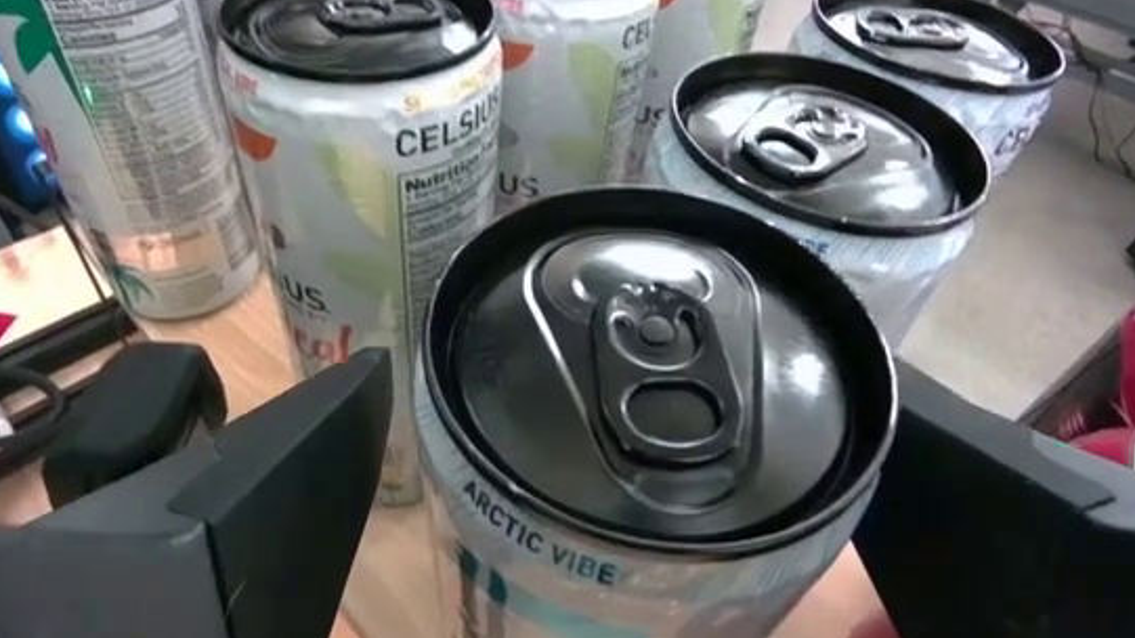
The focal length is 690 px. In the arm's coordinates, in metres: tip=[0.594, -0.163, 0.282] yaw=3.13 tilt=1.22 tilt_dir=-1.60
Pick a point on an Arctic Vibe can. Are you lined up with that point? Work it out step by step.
Arctic Vibe can: pixel (645, 418)
Spot straight below the gripper: (611, 381)
Gap right in the picture ≈ -0.001 m
Gap up in the picture ≈ -0.024 m
Picture right, in the arm's axes = (cos(yaw), sin(yaw)) = (cos(3.13), sin(3.13)) = (-1.000, 0.012)
Picture up, in the arm's axes = (-sin(yaw), cos(yaw)) = (-0.012, -1.000)
Move = gap right × picture right + gap up × picture up = -0.001 × (-1.000, 0.012) + (-0.024) × (-0.012, -1.000) = (0.001, 0.024) m
Target = tip + move = (0.594, -0.163) + (0.001, 0.024) = (0.595, -0.139) m
Distance to move = √(0.001² + 0.024²) = 0.024 m
Lined up (within 0.02 m)? 0.024 ≥ 0.02, so no
